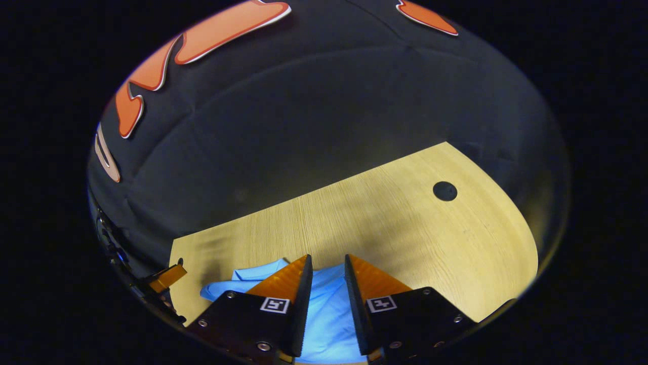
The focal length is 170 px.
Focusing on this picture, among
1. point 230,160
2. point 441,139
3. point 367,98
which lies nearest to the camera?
point 367,98

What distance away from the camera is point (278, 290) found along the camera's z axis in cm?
8.3

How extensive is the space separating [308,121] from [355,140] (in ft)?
0.310

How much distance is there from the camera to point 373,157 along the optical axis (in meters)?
0.315

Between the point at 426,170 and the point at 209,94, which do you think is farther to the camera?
the point at 426,170

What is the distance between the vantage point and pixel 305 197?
0.356 m

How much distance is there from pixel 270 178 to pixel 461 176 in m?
0.397

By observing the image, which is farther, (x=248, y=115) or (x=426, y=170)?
(x=426, y=170)

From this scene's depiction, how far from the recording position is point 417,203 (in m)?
0.257

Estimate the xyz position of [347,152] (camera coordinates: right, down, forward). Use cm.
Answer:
(4.1, -7.1, 29.1)

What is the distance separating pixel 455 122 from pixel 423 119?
11.9 cm

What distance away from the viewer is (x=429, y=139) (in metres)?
0.302

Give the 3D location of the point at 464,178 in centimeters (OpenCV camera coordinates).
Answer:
(29.3, -1.9, 24.7)

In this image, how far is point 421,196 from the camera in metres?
0.263

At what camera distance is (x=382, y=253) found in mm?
220

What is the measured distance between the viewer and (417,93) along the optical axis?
201mm

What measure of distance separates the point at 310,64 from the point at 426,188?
0.998ft

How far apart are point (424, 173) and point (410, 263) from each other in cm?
21.0

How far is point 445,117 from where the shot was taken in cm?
24.9

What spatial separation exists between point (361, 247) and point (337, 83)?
278 mm

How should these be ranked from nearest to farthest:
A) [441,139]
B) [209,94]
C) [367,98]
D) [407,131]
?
[209,94], [367,98], [407,131], [441,139]

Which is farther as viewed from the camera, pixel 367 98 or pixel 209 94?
pixel 367 98

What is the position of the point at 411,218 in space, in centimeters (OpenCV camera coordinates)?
(14.6, 6.1, 24.3)
